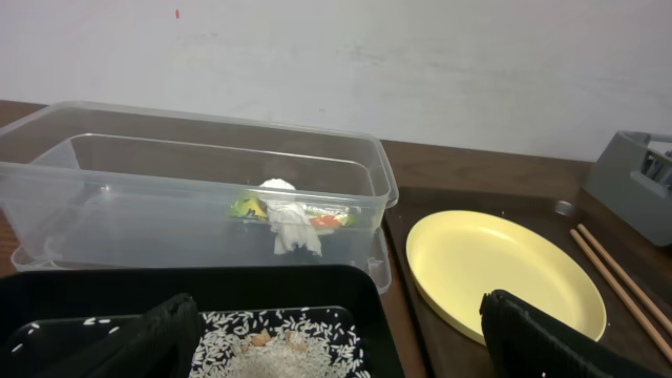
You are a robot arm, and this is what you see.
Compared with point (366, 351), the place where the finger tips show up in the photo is higher.
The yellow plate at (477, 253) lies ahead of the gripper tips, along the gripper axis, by 9.2 inches.
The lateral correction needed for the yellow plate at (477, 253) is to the right.
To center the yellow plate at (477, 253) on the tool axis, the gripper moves 6.0 inches to the right and 6.1 inches down.
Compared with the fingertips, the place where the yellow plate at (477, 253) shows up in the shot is higher.
